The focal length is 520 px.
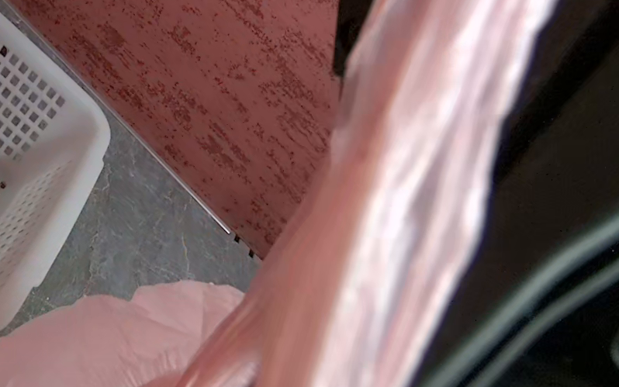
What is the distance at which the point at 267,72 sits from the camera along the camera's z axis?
0.700m

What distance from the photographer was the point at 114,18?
675 millimetres

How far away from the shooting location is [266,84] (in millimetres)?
708

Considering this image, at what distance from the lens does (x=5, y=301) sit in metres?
0.273
